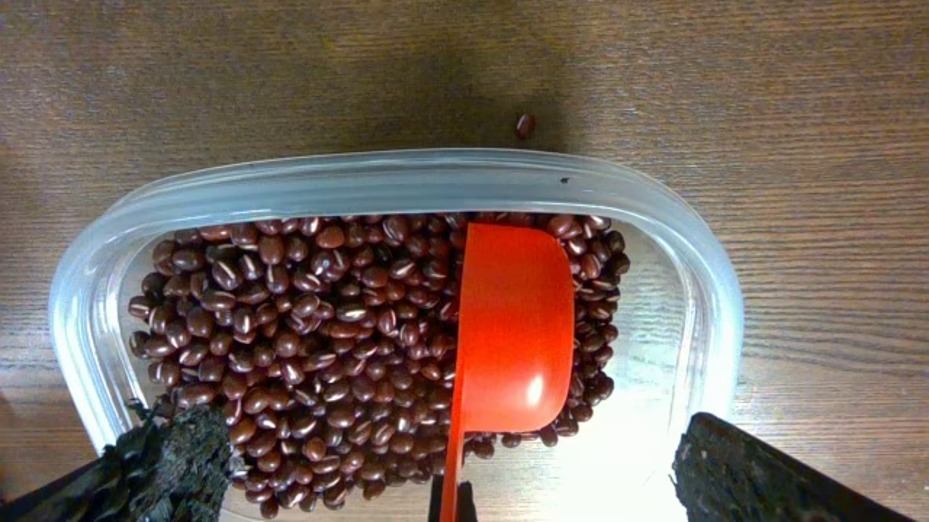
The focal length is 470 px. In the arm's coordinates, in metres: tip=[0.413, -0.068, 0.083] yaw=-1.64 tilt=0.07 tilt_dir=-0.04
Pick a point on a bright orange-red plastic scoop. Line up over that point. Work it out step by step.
Bright orange-red plastic scoop: at (517, 290)
Going straight down, the gripper lands at: (460, 377)
Offset right in the picture ≈ 0.013 m
Offset up in the picture ≈ 0.019 m
Picture right, in the arm's axes = (cos(yaw), sin(yaw)) = (cos(-1.64), sin(-1.64)) = (-0.069, -0.998)
Picture up, in the arm's axes = (-sin(yaw), cos(yaw)) = (0.998, -0.069)
Move = offset right · picture right + offset up · picture up = 0.013 · (-0.069, -0.998) + 0.019 · (0.998, -0.069) = (0.018, -0.014) m
Goal = tip + move = (0.413, -0.068) + (0.018, -0.014) = (0.431, -0.082) m
Distance to move = √(0.018² + (-0.014)²) = 0.023 m
Lined up to begin with (within 0.02 m)? 0.023 ≥ 0.02, so no
